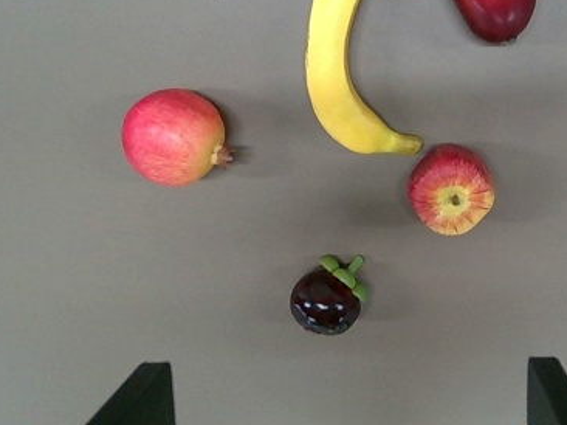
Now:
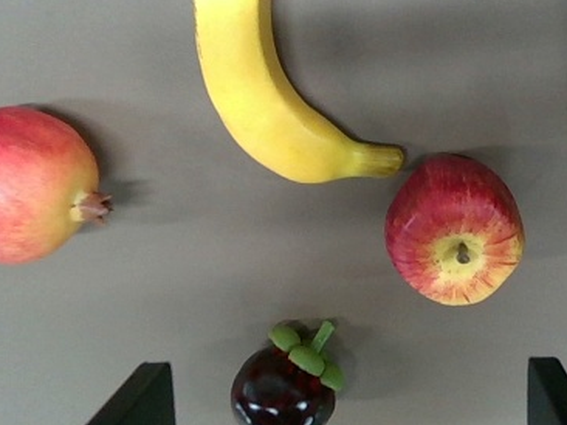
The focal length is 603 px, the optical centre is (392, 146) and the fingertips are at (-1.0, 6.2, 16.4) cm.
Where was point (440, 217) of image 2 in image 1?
[443, 174]
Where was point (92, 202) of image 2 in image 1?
[224, 152]
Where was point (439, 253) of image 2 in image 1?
[441, 198]
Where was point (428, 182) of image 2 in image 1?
[437, 154]
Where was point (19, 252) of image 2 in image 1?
[180, 176]
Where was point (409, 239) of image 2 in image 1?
[423, 187]
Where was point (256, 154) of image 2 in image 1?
[330, 130]
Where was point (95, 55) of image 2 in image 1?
[233, 61]
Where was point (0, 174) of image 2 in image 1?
[181, 124]
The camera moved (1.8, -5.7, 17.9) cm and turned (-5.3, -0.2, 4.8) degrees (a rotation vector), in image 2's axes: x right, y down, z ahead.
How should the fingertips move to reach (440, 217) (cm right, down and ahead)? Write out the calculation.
In image 1: (443, 174)
Lens distortion: small
Corrected for the turn = (443, 174) rotated by (5.3, 0.2, -4.8) degrees = (445, 114)
Disparity in y = 114 - 217 = -103 px
Pixels from centre = 114 - 146 = -32 px
Depth = (focal length * move down - pixels from centre * move ahead) / disparity = (603 * (-5.7) - (-32) * 17.9) / (-103) = (-3437.1 - (-572.8)) / (-103) = -2864.3 / (-103) = 27.8 cm
Right of the camera = (x - centre x) * depth / focal length = (440 - 392) * 27.8 / 603 = 2.2 cm
Down from the camera = (y - centre y) * depth / focal length = (217 - 146) * 27.8 / 603 = 3.3 cm
From the fingertips = (right, down, depth) - fingertips = (2.2, 3.3, 27.8) - (-1.0, 6.2, 16.4) = (3.2, -2.9, 11.4) cm
Between the fingers? no
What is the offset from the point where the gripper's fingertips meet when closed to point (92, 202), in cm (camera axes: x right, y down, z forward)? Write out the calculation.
In image 1: (224, 152)
Lens distortion: small
Corrected for the turn = (224, 152) rotated by (5.3, 0.2, -4.8) degrees = (225, 110)
Disparity in x = 225 - 92 = 133 px
Pixels from centre = 225 - 392 = -167 px
Depth = (focal length * move right - pixels from centre * move ahead) / disparity = (603 * 1.8 - (-167) * 17.9) / 133 = (1085.4 - (-2989.3)) / 133 = 4074.7 / 133 = 30.6 cm
Right of the camera = (x - centre x) * depth / focal length = (92 - 392) * 30.6 / 603 = -15.2 cm
Down from the camera = (y - centre y) * depth / focal length = (202 - 146) * 30.6 / 603 = 2.8 cm
From the fingertips = (right, down, depth) - fingertips = (-15.2, 2.8, 30.6) - (-1.0, 6.2, 16.4) = (-14.2, -3.4, 14.2) cm
Between the fingers? no
